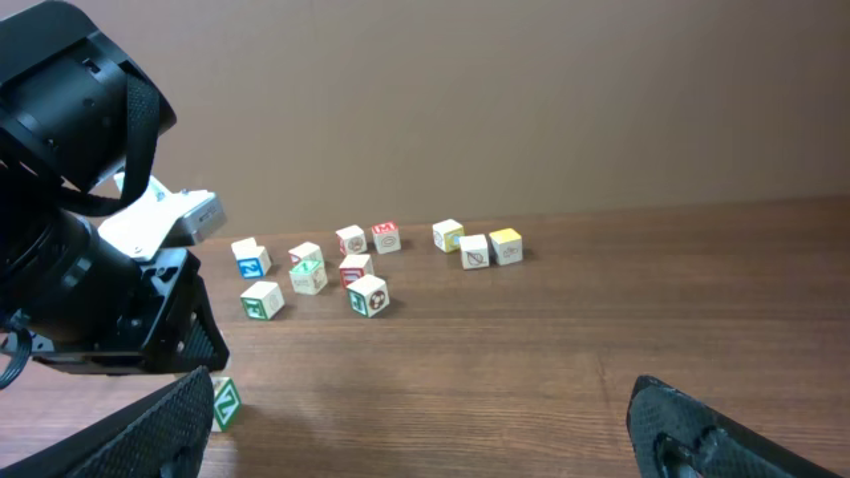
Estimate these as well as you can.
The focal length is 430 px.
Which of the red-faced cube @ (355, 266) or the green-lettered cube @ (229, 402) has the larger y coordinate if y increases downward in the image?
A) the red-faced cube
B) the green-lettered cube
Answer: B
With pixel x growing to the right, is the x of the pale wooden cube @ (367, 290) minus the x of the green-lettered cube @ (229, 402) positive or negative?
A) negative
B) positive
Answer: B
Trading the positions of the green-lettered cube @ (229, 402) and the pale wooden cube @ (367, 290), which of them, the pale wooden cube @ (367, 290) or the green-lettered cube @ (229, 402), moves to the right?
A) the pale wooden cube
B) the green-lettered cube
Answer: B
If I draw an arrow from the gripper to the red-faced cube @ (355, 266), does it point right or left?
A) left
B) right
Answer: A
